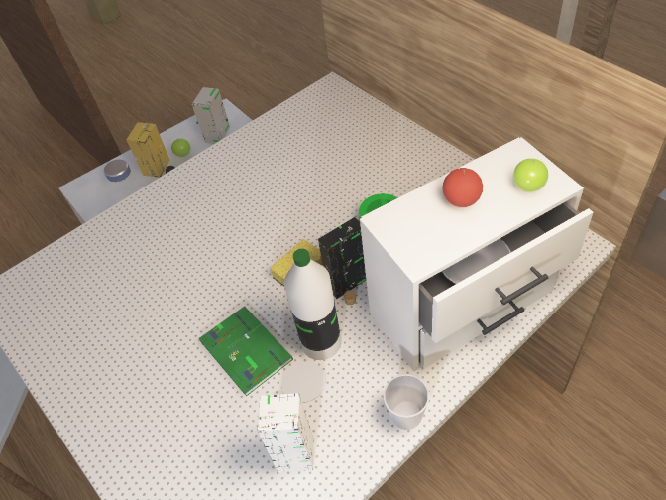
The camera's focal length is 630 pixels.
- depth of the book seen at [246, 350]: 1.4 meters.
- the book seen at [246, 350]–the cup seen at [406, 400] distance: 0.4 meters.
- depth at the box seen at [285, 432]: 1.1 meters.
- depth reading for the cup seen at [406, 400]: 1.3 meters.
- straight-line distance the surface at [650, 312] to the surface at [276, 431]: 1.7 meters.
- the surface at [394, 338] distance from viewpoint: 1.3 meters.
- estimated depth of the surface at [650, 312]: 2.2 meters.
